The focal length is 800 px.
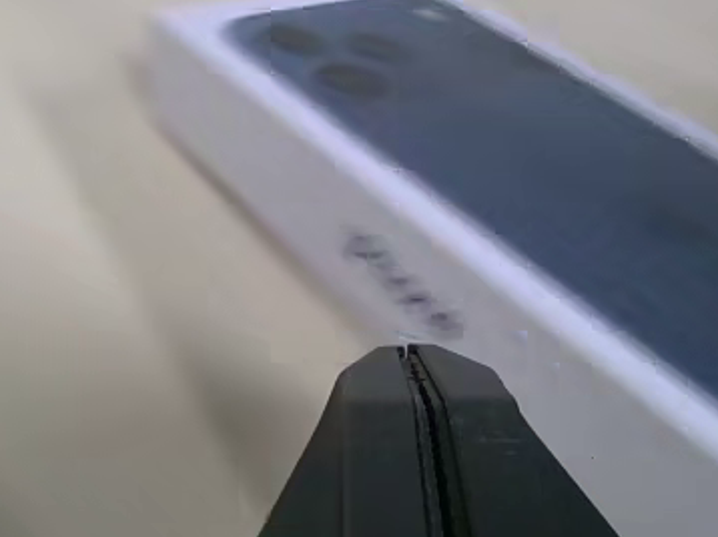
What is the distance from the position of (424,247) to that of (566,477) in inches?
2.56

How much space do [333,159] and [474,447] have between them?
0.081 m

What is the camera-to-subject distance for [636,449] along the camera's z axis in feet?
0.351

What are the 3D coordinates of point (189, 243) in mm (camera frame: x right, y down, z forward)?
(-32, -5, 148)

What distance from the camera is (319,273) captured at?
153mm

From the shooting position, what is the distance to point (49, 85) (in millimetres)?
167

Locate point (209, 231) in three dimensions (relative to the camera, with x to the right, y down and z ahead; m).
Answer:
(-0.029, -0.007, 0.152)

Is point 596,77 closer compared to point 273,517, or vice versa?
point 273,517

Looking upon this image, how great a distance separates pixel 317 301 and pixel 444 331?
0.093ft

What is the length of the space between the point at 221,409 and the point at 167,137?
70 mm

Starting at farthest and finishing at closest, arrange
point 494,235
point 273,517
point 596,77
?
point 596,77 → point 494,235 → point 273,517

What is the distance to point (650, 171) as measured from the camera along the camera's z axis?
0.155 metres

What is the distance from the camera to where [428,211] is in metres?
0.133

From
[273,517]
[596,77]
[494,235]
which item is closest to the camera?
[273,517]

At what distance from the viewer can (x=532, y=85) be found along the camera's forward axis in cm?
17.8

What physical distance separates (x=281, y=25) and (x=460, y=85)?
0.041 metres

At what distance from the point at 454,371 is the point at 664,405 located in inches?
1.38

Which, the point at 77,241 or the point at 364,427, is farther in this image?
the point at 77,241

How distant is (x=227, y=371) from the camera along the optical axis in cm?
13.1

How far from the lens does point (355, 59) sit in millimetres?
170

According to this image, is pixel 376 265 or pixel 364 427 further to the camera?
pixel 376 265

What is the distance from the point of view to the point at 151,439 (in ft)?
0.387

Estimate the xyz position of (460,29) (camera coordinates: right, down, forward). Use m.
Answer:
(0.024, -0.058, 0.193)
